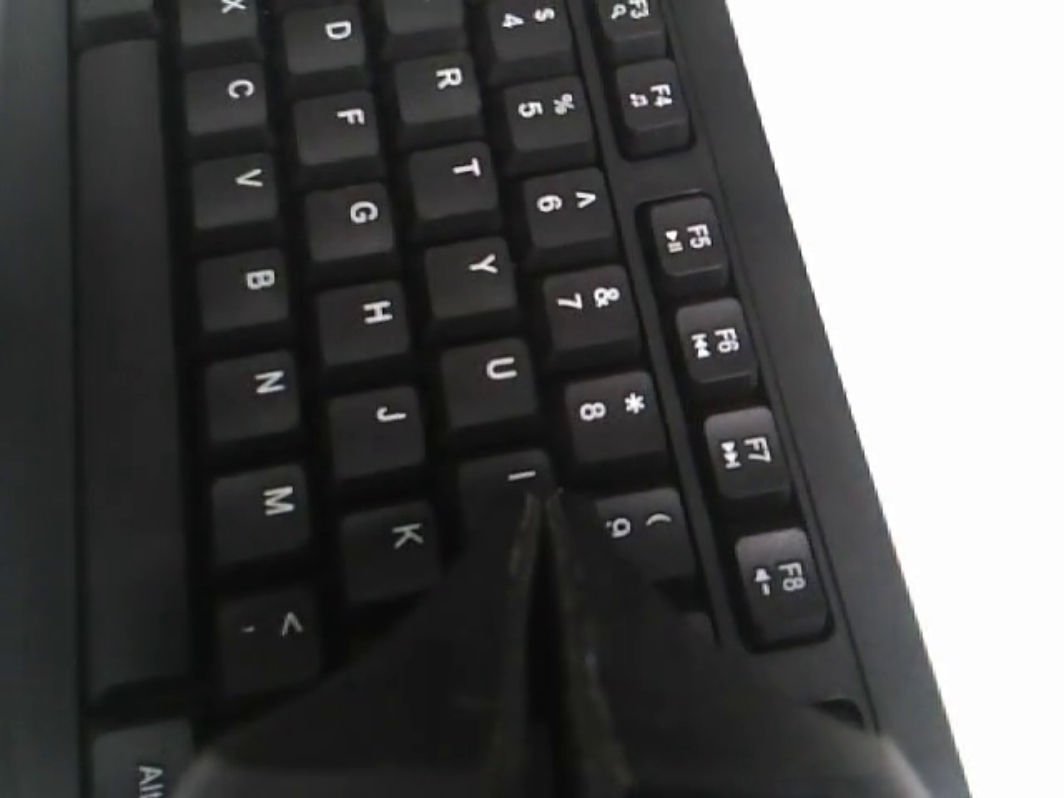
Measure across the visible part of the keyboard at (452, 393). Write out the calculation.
Real size: about 12.4 cm
Endpoints: (78, 399), (837, 387)
Apparent size = sqrt((837 - 78)^2 + (399 - 387)^2) = 759 px
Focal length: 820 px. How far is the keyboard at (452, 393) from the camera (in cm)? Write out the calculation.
Depth = focal length * real size / apparent size = 820 * 12.4 / 759 = 13.4 cm
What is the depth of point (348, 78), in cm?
15.2
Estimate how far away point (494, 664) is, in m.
0.07
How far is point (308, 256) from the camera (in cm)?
14.0
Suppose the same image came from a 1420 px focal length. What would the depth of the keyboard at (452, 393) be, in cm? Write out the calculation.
Depth = focal length * real size / apparent size = 1420 * 12.4 / 759 = 23.2 cm
